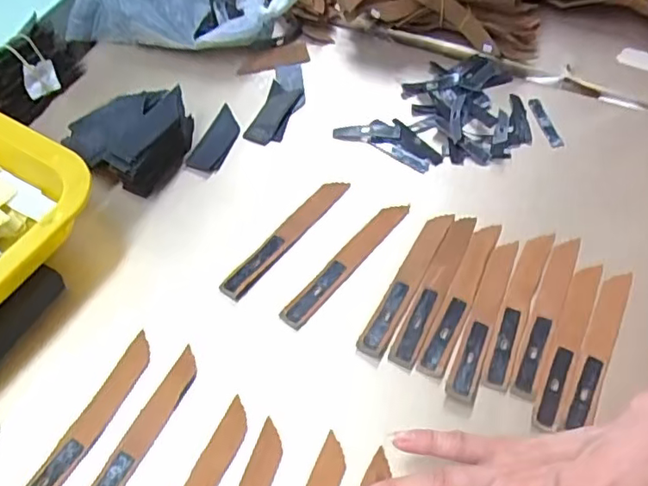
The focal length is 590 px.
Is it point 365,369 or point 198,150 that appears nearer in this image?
point 365,369

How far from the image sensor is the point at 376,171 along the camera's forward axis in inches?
17.65

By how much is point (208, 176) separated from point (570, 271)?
0.882 feet

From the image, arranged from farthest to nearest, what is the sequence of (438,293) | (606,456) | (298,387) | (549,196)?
(549,196), (438,293), (298,387), (606,456)

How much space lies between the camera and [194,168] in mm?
454

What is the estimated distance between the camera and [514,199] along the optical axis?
0.43 metres

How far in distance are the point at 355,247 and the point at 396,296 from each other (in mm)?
48

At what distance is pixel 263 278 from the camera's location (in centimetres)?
39.3

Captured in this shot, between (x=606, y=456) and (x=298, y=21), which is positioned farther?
(x=298, y=21)

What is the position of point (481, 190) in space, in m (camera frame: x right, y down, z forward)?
(0.117, -0.039, 0.438)

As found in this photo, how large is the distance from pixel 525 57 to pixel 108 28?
0.36m

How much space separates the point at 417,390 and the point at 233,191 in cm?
19.8

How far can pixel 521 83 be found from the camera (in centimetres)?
49.7

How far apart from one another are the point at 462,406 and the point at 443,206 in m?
0.15

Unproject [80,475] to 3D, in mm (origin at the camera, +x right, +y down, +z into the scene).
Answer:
(-133, 127, 322)

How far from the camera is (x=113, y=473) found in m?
0.32

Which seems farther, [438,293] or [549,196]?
[549,196]

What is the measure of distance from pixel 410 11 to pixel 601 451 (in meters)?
0.37

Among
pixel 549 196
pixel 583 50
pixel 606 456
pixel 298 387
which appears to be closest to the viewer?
pixel 606 456

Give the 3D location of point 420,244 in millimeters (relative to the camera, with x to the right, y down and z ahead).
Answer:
(67, 1, 410)

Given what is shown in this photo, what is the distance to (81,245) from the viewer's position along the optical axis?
0.40 metres

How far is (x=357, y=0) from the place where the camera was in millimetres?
507

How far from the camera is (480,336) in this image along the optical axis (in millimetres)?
370
